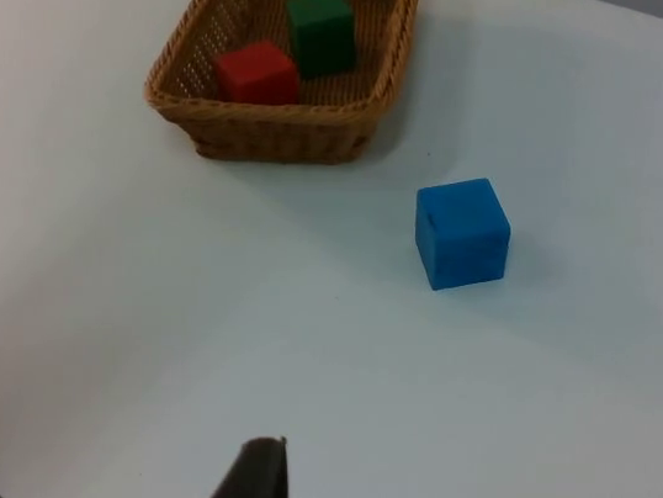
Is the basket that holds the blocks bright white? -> No, the basket is brown.
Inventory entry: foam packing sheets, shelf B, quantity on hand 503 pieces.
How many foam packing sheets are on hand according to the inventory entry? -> The entry lists 503 pieces on hand.
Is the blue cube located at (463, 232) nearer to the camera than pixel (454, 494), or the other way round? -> pixel (454, 494)
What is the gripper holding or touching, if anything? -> The gripper doesn't appear to be holding or touching anything.
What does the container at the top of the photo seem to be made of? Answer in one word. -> Wicker
